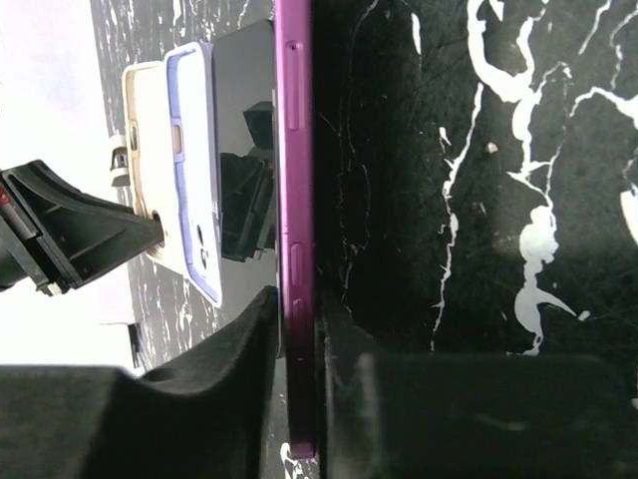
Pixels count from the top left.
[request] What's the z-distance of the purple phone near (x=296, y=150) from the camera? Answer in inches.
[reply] 4.1
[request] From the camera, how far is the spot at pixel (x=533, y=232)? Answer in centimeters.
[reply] 9.3
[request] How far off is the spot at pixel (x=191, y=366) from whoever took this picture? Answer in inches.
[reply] 3.0
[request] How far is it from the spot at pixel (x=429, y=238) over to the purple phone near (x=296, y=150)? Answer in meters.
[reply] 0.044
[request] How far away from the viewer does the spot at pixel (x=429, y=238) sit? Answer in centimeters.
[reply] 11.9
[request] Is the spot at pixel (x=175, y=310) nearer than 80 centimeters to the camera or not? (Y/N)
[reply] Y
